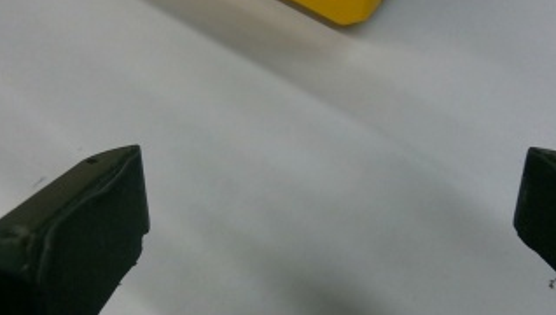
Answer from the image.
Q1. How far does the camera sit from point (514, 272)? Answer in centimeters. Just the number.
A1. 14.6

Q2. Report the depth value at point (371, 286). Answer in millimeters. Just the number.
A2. 145

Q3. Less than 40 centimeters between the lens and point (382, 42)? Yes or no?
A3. Yes.

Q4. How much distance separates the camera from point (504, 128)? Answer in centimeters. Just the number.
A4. 17.1

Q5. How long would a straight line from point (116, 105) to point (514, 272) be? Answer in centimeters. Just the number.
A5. 18.3

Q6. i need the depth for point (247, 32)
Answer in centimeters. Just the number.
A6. 19.3

